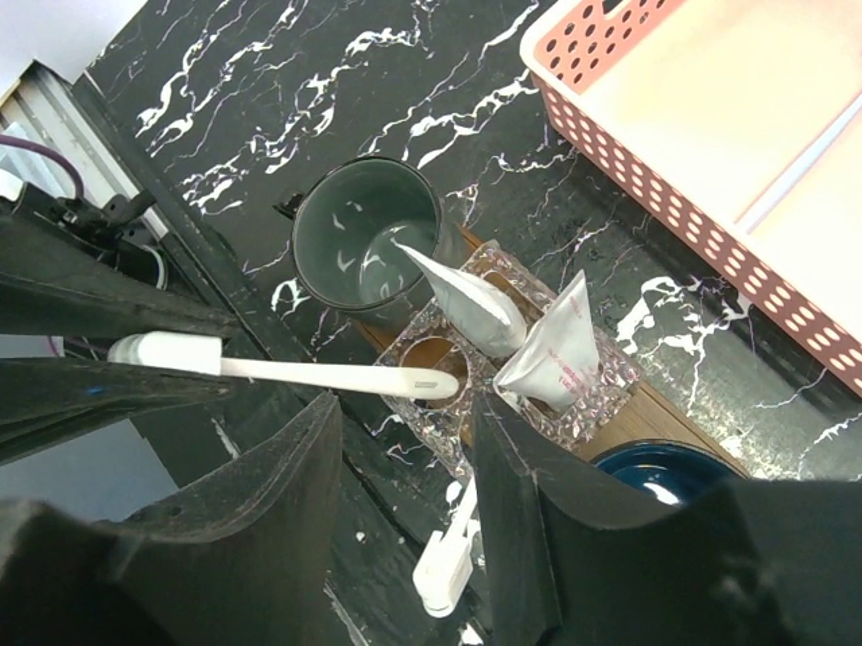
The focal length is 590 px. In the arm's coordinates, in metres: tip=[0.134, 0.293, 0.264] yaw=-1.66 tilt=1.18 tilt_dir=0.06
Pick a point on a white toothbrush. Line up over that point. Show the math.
White toothbrush: pixel (173, 350)
Spot straight below the gripper: (528, 456)
Offset right in the image: about -0.069 m
Offset up in the image: about 0.019 m
Image right, in the arm's axes = (cos(yaw), sin(yaw)) = (cos(-1.66), sin(-1.66)) = (-0.089, -0.996)
Image up, in the arm's axes = (-sin(yaw), cos(yaw)) = (0.996, -0.089)
Move = offset right * image right + offset up * image up = -0.069 * (-0.089, -0.996) + 0.019 * (0.996, -0.089) = (0.025, 0.067) m
New position = tip + move = (0.134, 0.293) + (0.025, 0.067) = (0.159, 0.360) m
Length of the move = sqrt(0.025^2 + 0.067^2) = 0.072 m
Lined up to begin with (within 0.02 m)? 0.072 >= 0.02, so no
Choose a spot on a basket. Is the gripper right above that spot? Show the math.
Basket: pixel (692, 86)
Spot straight below the gripper: (528, 456)
Offset right in the image: about 0.128 m
Offset up in the image: about 0.238 m
Image right, in the arm's axes = (cos(yaw), sin(yaw)) = (cos(-1.66), sin(-1.66)) = (-0.089, -0.996)
Image up, in the arm's axes = (-sin(yaw), cos(yaw)) = (0.996, -0.089)
Move = offset right * image right + offset up * image up = 0.128 * (-0.089, -0.996) + 0.238 * (0.996, -0.089) = (0.226, -0.149) m
New position = tip + move = (0.134, 0.293) + (0.226, -0.149) = (0.360, 0.144) m
Length of the move = sqrt(0.226^2 + (-0.149)^2) = 0.271 m
Lined up (within 0.02 m)? 0.271 >= 0.02, so no
